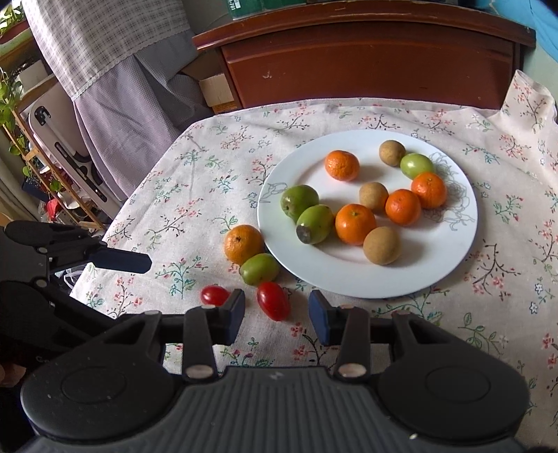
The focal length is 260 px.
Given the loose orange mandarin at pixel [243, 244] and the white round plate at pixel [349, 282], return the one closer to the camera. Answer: white round plate
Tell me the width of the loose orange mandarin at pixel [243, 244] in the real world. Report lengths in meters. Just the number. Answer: 0.04
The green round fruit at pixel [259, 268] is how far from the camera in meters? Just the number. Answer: 0.20
